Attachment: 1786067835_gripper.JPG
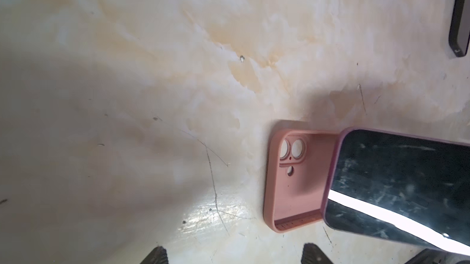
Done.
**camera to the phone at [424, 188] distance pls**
13.3 cm

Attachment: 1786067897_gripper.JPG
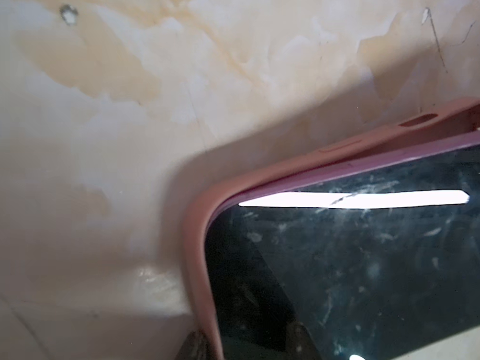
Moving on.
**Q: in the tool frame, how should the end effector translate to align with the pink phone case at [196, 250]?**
Left 1.2 cm, then up 3.2 cm

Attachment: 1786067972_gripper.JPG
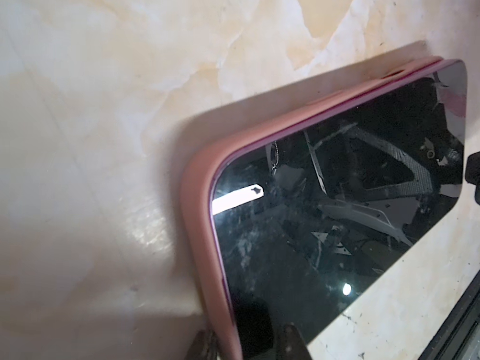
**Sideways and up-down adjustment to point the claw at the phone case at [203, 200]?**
Left 0.9 cm, then up 4.6 cm

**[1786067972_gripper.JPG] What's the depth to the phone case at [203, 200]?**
7.7 cm

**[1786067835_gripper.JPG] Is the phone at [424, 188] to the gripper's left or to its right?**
Right

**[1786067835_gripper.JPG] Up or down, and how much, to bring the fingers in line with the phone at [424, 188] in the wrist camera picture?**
Up 0.4 cm

